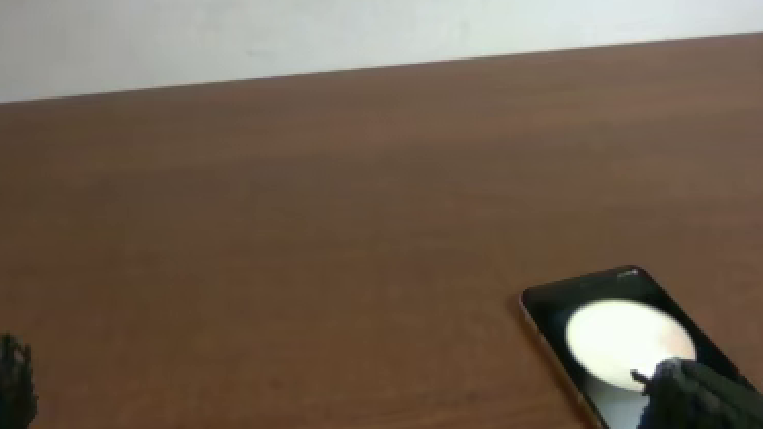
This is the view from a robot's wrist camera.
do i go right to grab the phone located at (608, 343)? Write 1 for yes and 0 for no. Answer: 1
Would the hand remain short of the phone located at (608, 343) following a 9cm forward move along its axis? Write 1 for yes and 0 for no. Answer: 1
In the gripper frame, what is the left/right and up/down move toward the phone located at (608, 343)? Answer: right: 12.1cm, down: 14.5cm
